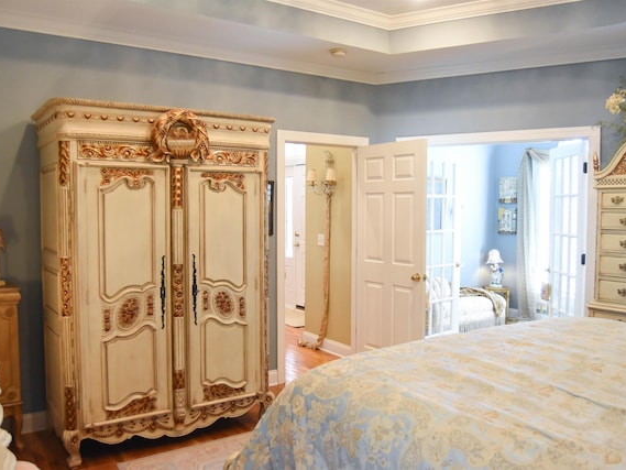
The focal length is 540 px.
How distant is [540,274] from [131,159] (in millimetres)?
5402

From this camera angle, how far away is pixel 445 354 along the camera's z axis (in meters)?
2.18

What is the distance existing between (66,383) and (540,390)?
245 centimetres

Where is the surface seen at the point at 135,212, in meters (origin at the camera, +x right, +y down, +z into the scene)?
(-1.02, -0.13, 3.11)

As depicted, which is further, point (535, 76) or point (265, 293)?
point (535, 76)

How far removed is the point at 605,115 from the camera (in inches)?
157

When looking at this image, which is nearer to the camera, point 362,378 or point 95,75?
point 362,378

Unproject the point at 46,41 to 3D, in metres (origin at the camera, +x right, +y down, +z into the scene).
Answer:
(-1.69, -1.23, 3.42)

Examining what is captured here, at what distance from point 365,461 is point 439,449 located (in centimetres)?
26

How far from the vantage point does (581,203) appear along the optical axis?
420cm

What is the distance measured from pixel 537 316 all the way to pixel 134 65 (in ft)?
17.9

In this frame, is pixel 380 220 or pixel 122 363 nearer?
pixel 122 363

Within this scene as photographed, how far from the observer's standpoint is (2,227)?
3.36m

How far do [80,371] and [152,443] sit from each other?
27.9 inches

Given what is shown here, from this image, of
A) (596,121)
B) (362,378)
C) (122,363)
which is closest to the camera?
(362,378)

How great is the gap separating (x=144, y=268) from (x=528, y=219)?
5.22 metres

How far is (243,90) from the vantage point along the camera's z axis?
4182 mm

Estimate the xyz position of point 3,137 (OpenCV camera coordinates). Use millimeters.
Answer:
(-1916, -607, 3346)

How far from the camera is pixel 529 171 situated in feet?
22.5

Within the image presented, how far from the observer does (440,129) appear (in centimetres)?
465

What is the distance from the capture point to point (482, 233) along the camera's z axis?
729 cm

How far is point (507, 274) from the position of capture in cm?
713

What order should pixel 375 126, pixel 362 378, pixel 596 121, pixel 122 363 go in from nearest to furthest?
pixel 362 378
pixel 122 363
pixel 596 121
pixel 375 126
